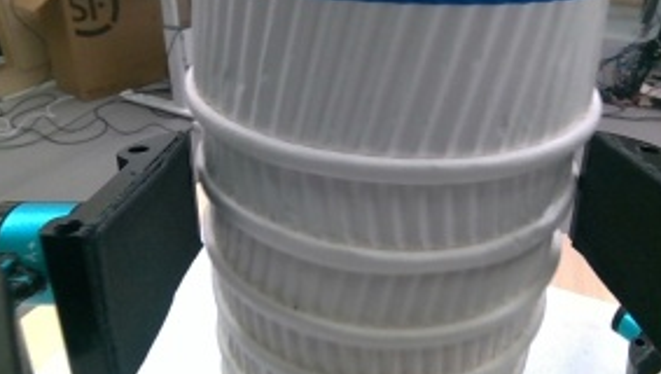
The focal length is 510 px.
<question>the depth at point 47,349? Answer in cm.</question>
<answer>39.5 cm.</answer>
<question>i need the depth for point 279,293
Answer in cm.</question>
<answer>Somewhere near 7.9 cm.</answer>
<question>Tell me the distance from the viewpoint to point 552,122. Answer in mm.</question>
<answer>It's roughly 65 mm from the lens.</answer>
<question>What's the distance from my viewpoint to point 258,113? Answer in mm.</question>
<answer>Roughly 65 mm.</answer>
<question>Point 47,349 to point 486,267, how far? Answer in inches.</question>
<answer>~16.3 in</answer>
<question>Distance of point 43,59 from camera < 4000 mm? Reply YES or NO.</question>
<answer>YES.</answer>
